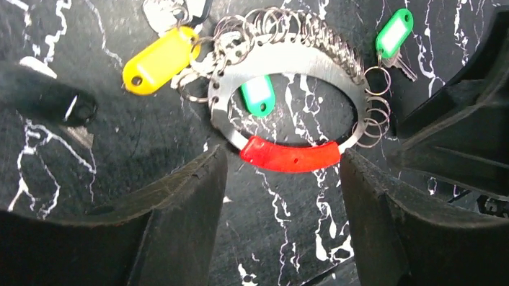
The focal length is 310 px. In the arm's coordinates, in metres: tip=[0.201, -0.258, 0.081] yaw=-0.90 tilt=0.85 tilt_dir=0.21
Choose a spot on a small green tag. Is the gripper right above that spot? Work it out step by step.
Small green tag: pixel (257, 89)
Where the gripper would land: (241, 132)
Offset right in the image ≈ 0.012 m
Offset up in the image ≈ 0.028 m
Image right, in the arm's axes = (cos(yaw), sin(yaw)) = (cos(-0.90), sin(-0.90)) = (0.622, -0.783)
Image up, in the arm's axes = (-sin(yaw), cos(yaw)) = (0.783, 0.622)
Move = offset right · image right + offset up · image up = 0.012 · (0.622, -0.783) + 0.028 · (0.783, 0.622) = (0.029, 0.008) m
Goal = tip + move = (0.201, -0.258) + (0.029, 0.008) = (0.230, -0.250) m
Distance to move = √(0.029² + 0.008²) = 0.030 m
Lined up (within 0.02 m)? 0.030 ≥ 0.02, so no
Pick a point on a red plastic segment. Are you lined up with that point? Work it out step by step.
Red plastic segment: pixel (276, 158)
Where the gripper would land: (241, 132)
Offset right in the image ≈ 0.023 m
Offset up in the image ≈ -0.018 m
Image right, in the arm's axes = (cos(yaw), sin(yaw)) = (cos(-0.90), sin(-0.90)) = (0.622, -0.783)
Image up, in the arm's axes = (-sin(yaw), cos(yaw)) = (0.783, 0.622)
Move = offset right · image right + offset up · image up = 0.023 · (0.622, -0.783) + (-0.018) · (0.783, 0.622) = (0.000, -0.029) m
Goal = tip + move = (0.201, -0.258) + (0.000, -0.029) = (0.201, -0.287) m
Distance to move = √(0.000² + (-0.029)²) = 0.029 m
Lined up (within 0.02 m)? 0.029 ≥ 0.02, so no
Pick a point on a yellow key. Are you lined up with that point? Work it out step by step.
Yellow key: pixel (166, 57)
Where the gripper would land: (241, 132)
Offset right in the image ≈ -0.045 m
Offset up in the image ≈ 0.047 m
Image right, in the arm's axes = (cos(yaw), sin(yaw)) = (cos(-0.90), sin(-0.90)) = (0.622, -0.783)
Image up, in the arm's axes = (-sin(yaw), cos(yaw)) = (0.783, 0.622)
Move = offset right · image right + offset up · image up = -0.045 · (0.622, -0.783) + 0.047 · (0.783, 0.622) = (0.009, 0.064) m
Goal = tip + move = (0.201, -0.258) + (0.009, 0.064) = (0.210, -0.194) m
Distance to move = √(0.009² + 0.064²) = 0.065 m
Lined up (within 0.02 m)? 0.065 ≥ 0.02, so no
